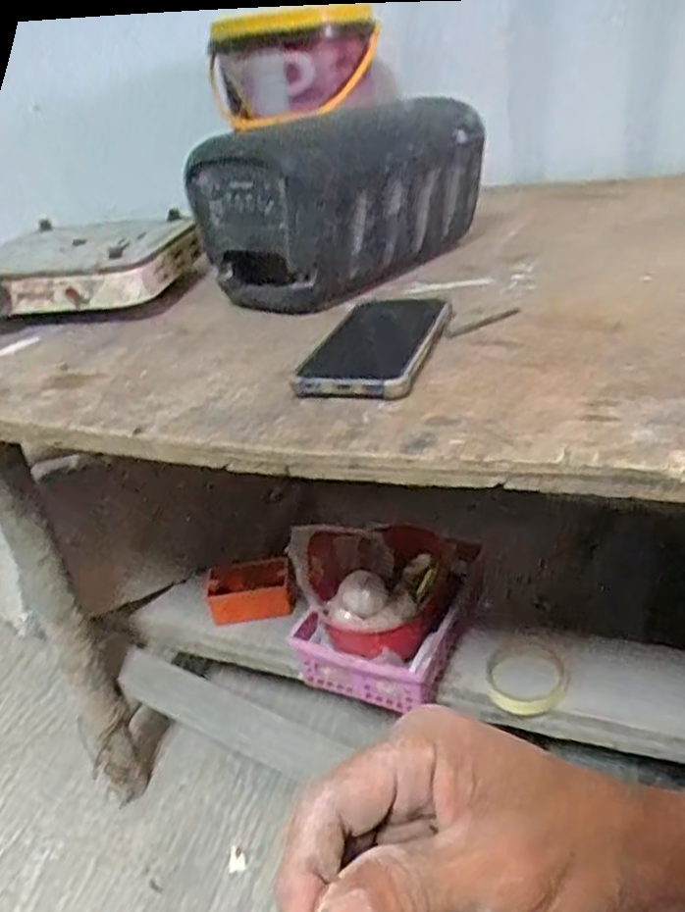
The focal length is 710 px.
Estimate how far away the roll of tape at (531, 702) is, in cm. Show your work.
Opposite edges: (486, 679), (568, 679)
Real span: about 8.9 cm
Apparent span = 568 - 486 = 82 px
Distance = focal length * real span / apparent span = 710 * 8.9 / 82 = 77.1 cm
